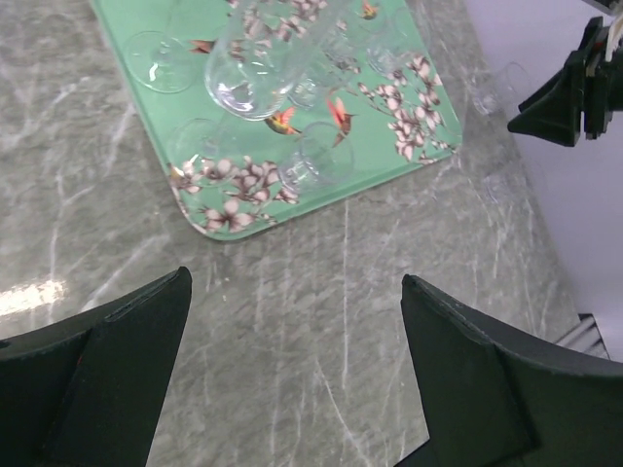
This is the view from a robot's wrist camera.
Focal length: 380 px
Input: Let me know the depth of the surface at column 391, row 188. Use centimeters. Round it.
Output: Close to 51 cm.
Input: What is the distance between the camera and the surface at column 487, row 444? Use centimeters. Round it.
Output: I'd say 8 cm.
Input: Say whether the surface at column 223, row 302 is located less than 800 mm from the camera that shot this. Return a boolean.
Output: True
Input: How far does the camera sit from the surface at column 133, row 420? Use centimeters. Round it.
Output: Roughly 10 cm.
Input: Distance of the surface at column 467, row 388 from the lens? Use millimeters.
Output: That's 86 mm.
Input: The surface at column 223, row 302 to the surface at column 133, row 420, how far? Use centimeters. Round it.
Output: Roughly 27 cm in a straight line.
